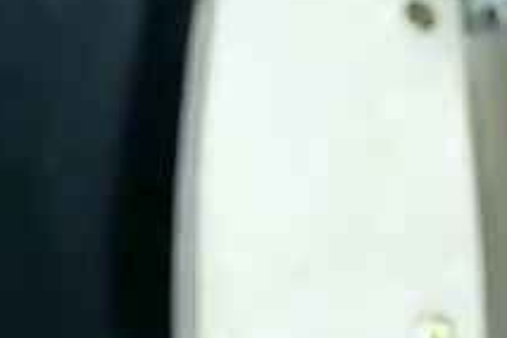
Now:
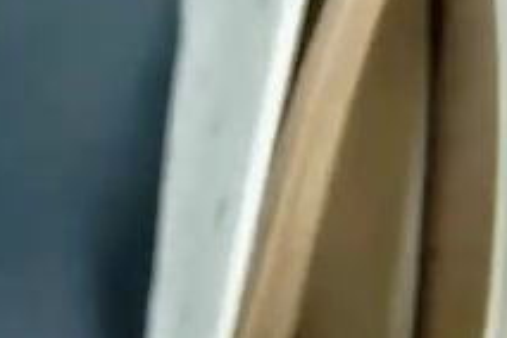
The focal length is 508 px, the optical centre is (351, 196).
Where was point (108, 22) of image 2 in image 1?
[191, 29]
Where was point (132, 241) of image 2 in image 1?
hidden
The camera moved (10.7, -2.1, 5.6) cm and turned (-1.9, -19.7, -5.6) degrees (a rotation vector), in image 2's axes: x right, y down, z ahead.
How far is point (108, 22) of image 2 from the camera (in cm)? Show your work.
In image 1: (191, 29)
Lens distortion: too large to triangulate
Estimated depth ~ 17.5 cm
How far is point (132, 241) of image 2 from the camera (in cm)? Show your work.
In image 1: hidden, so can't triangulate
Estimated depth ~ 18.0 cm
